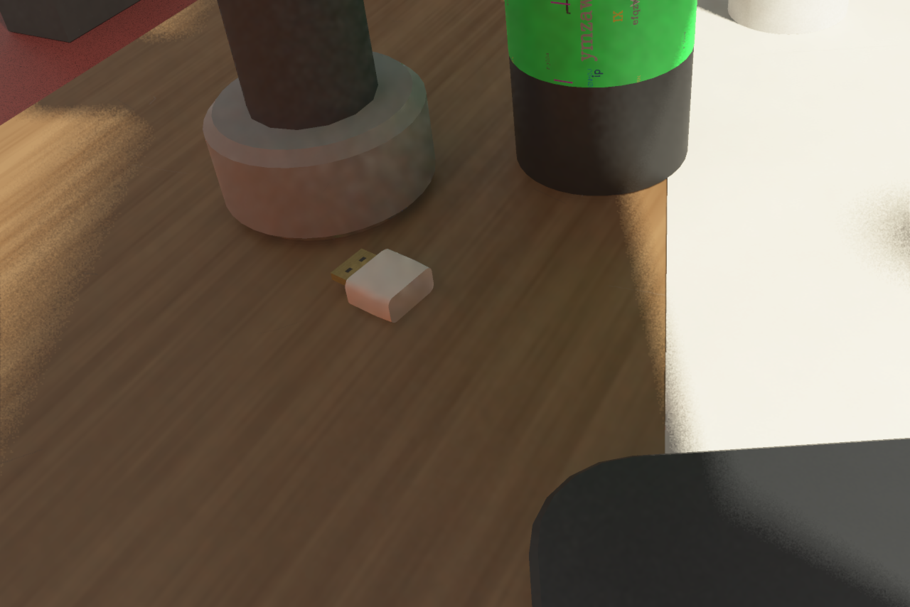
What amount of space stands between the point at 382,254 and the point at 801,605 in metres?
0.155

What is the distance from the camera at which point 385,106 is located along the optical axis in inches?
12.16

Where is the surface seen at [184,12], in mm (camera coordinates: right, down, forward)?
(-133, -143, 474)

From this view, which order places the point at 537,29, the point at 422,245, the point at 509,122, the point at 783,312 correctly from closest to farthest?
the point at 783,312, the point at 537,29, the point at 422,245, the point at 509,122

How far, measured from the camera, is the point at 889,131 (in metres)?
0.330

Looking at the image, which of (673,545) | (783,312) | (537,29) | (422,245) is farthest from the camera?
(422,245)

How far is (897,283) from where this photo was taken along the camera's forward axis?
0.271 meters

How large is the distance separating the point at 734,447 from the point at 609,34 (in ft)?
0.410

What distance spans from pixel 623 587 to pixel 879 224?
15.7cm

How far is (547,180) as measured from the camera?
0.324 metres

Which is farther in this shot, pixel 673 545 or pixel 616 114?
pixel 616 114

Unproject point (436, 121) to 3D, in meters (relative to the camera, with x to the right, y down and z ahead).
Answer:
(-0.007, -0.069, 0.368)

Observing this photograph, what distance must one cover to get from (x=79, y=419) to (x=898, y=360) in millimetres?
220

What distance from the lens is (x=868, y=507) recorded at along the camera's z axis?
205 mm

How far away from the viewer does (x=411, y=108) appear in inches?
12.22

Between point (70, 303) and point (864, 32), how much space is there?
0.316m

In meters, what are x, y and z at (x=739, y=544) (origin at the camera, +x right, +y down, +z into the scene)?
(0.060, 0.050, 0.201)

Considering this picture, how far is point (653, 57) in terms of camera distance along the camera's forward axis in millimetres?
289

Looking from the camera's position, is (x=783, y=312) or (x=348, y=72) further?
(x=348, y=72)

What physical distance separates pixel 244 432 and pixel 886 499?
0.156 meters

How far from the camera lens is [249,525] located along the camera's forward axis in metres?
0.232

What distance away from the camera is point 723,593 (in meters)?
0.193

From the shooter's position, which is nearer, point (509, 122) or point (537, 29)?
point (537, 29)
